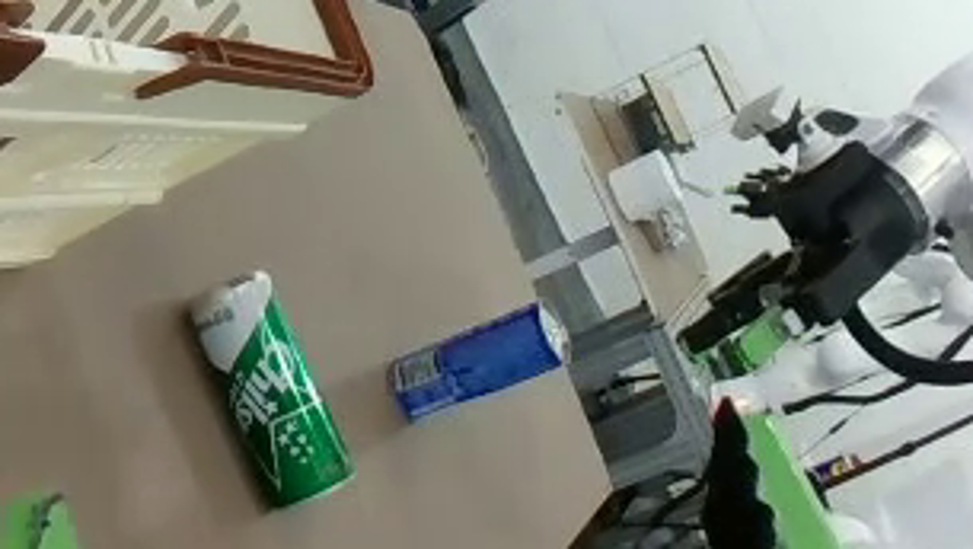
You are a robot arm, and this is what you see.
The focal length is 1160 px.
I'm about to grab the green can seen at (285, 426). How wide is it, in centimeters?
I'd say 4.9 centimeters.

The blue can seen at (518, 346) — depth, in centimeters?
Depth: 82.5 centimeters.

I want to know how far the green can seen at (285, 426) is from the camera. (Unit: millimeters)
Maybe 640 millimeters.

